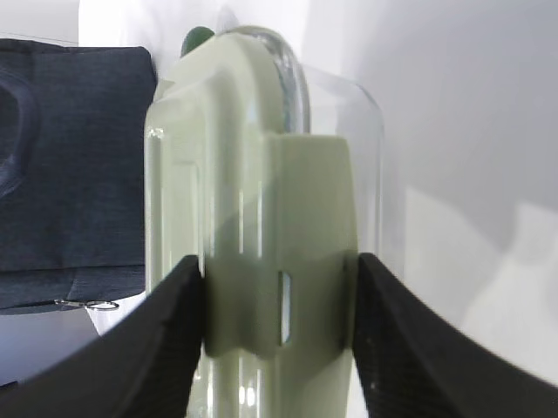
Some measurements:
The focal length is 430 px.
camera range to the point at (48, 76): 38.2 centimetres.
farther object (the point at (280, 263) | the point at (544, 111)): The point at (544, 111).
the point at (308, 148) distance to camera: 9.8 centimetres.
farther from viewpoint the point at (481, 29) vs the point at (104, 290): The point at (104, 290).
